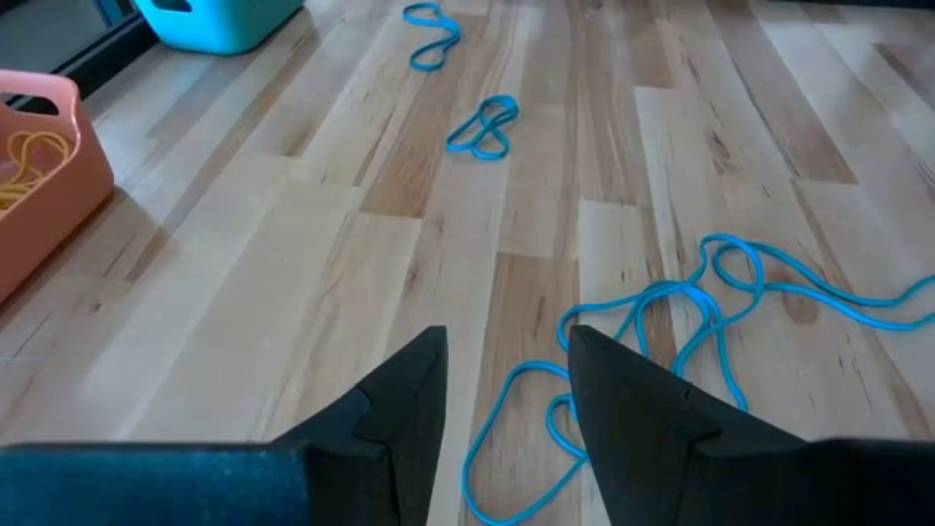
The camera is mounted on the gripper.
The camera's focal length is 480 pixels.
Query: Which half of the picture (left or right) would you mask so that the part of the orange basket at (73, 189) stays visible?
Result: Right.
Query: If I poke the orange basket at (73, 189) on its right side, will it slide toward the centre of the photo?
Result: No.
